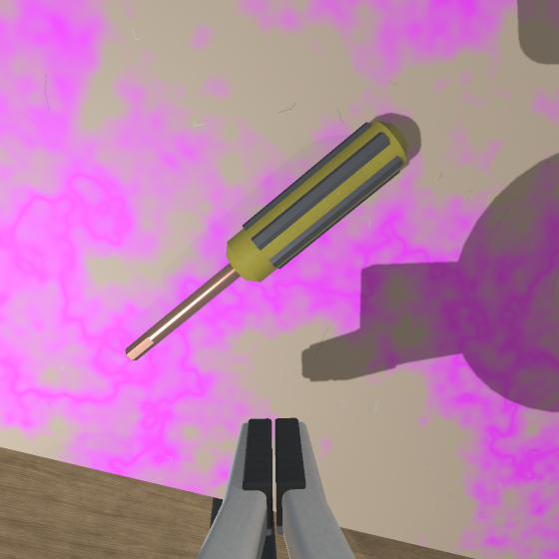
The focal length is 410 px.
the spot at (195, 426) to the spot at (509, 3) depth separation: 30 millimeters
further back: the spot at (443, 401) or the screwdriver seen at (296, 218): the spot at (443, 401)
the spot at (66, 394) distance to camera: 146 millimeters
